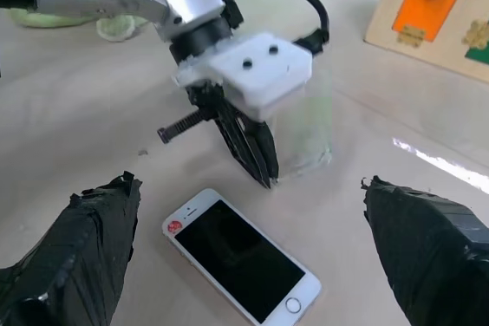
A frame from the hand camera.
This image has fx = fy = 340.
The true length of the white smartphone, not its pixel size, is 116 mm.
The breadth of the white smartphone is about 53 mm.
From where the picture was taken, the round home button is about 223 mm away.
